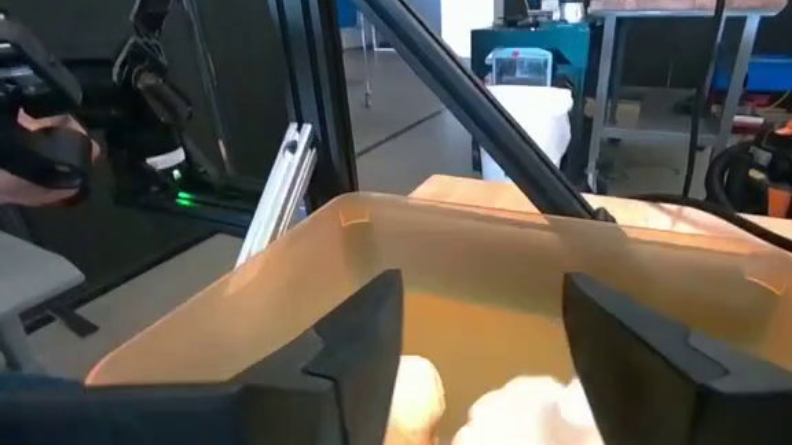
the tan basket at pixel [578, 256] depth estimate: 25.3 centimetres.
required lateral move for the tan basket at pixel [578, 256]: Right.
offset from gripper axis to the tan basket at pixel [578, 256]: 6.6 centimetres to the right, then 5.5 centimetres down.
